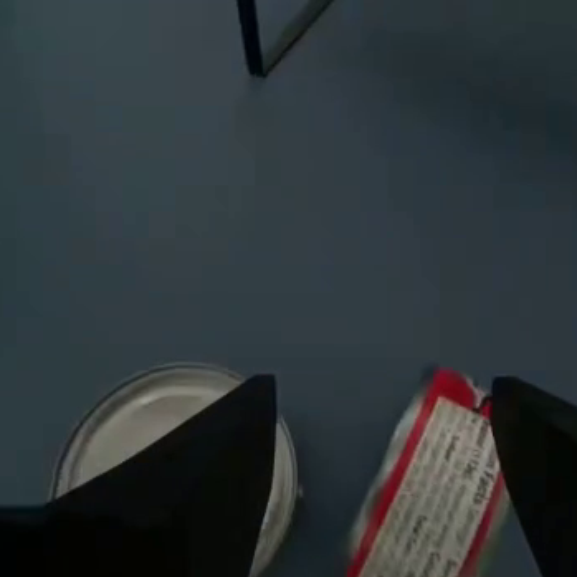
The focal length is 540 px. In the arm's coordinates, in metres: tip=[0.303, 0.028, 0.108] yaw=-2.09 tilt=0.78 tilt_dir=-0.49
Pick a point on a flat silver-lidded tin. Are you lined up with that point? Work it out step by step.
Flat silver-lidded tin: at (147, 419)
Spot straight below the gripper: (370, 468)
Gap right in the picture ≈ -0.083 m
Gap up in the picture ≈ 0.012 m
Picture right, in the arm's axes = (cos(yaw), sin(yaw)) = (cos(-2.09), sin(-2.09)) = (-0.496, -0.868)
Picture up, in the arm's axes = (-sin(yaw), cos(yaw)) = (0.868, -0.496)
Move = gap right × picture right + gap up × picture up = -0.083 × (-0.496, -0.868) + 0.012 × (0.868, -0.496) = (0.052, 0.066) m
Target = tip + move = (0.303, 0.028) + (0.052, 0.066) = (0.355, 0.094) m
Length of the move = √(0.052² + 0.066²) = 0.084 m
Lined up (within 0.02 m)? 0.084 ≥ 0.02, so no
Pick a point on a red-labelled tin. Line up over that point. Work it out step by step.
Red-labelled tin: at (430, 485)
Spot straight below the gripper: (370, 468)
Gap right in the picture ≈ 0.012 m
Gap up in the picture ≈ -0.015 m
Picture right, in the arm's axes = (cos(yaw), sin(yaw)) = (cos(-2.09), sin(-2.09)) = (-0.496, -0.868)
Picture up, in the arm's axes = (-sin(yaw), cos(yaw)) = (0.868, -0.496)
Move = gap right × picture right + gap up × picture up = 0.012 × (-0.496, -0.868) + (-0.015) × (0.868, -0.496) = (-0.019, -0.003) m
Target = tip + move = (0.303, 0.028) + (-0.019, -0.003) = (0.284, 0.025) m
Length of the move = √((-0.019)² + (-0.003)²) = 0.019 m
Lined up already (within 0.02 m)? 0.019 < 0.02, so yes
